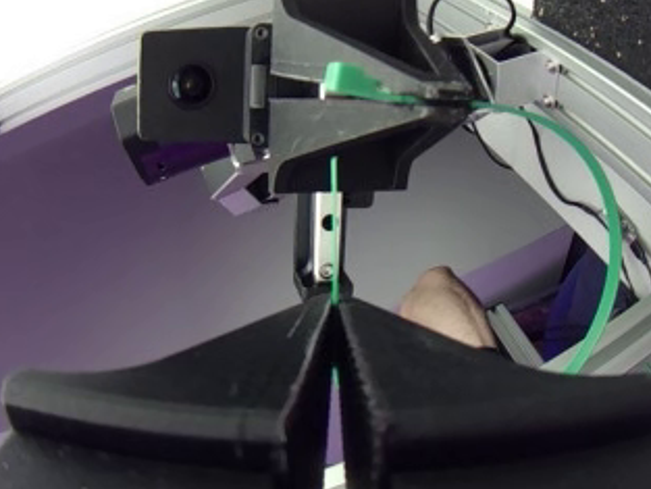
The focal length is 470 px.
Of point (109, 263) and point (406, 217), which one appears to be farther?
point (109, 263)

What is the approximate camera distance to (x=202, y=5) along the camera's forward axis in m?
0.61

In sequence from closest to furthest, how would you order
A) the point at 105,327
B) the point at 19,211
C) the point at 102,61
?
the point at 102,61 < the point at 105,327 < the point at 19,211

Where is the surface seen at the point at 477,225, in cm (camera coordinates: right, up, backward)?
(54.2, 5.9, -163.5)

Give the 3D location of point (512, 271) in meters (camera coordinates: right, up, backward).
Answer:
(0.655, -0.108, -1.576)

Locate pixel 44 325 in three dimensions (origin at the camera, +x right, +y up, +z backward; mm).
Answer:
(-1154, -370, -1696)

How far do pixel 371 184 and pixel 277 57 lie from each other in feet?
0.18

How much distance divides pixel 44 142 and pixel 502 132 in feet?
9.58

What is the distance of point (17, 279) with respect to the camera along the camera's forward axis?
1.88 meters

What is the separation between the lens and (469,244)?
5.243ft

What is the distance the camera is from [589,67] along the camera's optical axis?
13.42 inches

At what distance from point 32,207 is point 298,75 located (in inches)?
102.78

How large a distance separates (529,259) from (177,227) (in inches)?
54.64

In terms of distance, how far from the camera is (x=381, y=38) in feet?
0.47

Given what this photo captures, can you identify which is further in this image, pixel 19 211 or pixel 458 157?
pixel 19 211

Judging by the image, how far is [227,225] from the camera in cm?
187.9

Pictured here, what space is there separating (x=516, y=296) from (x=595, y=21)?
59.04 inches

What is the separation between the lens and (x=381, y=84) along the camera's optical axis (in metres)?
0.09

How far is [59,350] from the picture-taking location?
161.8cm

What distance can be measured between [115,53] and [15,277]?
1770mm

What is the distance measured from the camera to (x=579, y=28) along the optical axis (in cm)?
35.5

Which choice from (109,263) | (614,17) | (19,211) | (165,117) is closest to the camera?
(165,117)

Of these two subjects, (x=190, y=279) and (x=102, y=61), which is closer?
(x=102, y=61)
